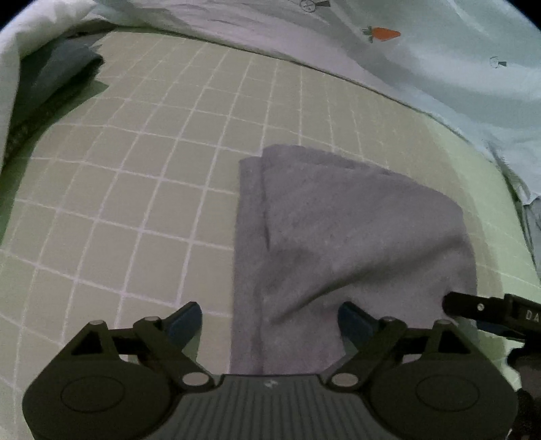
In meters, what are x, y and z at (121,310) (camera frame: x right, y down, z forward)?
(-0.091, 0.048, 0.131)

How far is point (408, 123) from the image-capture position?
333mm

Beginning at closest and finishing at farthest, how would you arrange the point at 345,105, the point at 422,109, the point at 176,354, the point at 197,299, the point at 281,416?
the point at 281,416 → the point at 176,354 → the point at 197,299 → the point at 345,105 → the point at 422,109

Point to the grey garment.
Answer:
(338, 230)

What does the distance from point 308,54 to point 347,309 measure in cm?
37.9

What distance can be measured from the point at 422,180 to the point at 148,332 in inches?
12.76

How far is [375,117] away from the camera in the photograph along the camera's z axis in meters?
0.304

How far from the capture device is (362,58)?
0.335 metres

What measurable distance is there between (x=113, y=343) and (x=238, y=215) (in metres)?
0.126

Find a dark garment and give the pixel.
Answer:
(57, 78)

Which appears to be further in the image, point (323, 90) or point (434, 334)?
point (323, 90)

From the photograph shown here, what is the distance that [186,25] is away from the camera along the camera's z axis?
27.9 centimetres

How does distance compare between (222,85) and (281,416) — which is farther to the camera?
(222,85)

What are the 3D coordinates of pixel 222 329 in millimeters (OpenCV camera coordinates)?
(-28, 59, 144)

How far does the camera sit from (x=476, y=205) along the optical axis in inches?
11.94

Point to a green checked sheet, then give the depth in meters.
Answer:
(142, 162), 0.178 meters

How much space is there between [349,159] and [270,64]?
192 millimetres

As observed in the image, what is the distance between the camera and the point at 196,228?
16.7 centimetres

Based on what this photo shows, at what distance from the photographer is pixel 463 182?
12.47 inches

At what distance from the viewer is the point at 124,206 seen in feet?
0.523
